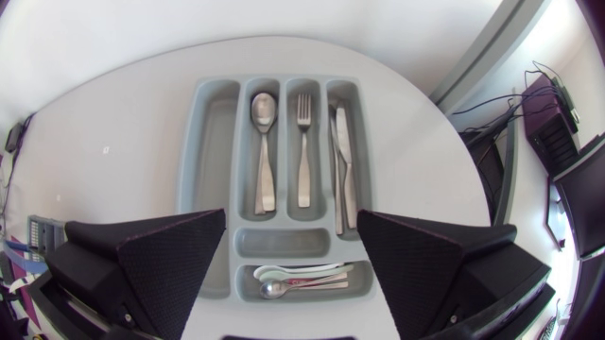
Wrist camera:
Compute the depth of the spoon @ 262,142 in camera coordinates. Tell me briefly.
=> Maybe 32.4 cm.
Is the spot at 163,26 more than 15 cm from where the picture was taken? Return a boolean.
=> true
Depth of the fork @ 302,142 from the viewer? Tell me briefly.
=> Its depth is about 33.5 cm.
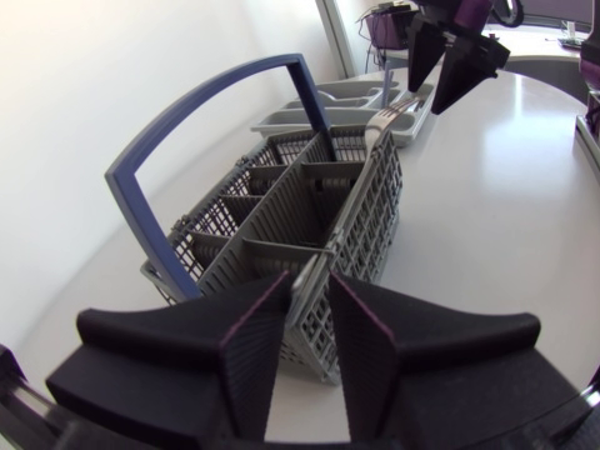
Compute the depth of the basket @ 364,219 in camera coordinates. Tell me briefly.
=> Maybe 20.5 cm.
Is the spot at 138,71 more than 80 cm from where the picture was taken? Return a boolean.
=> false
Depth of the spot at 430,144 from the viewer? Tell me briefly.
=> Its depth is about 42.4 cm.
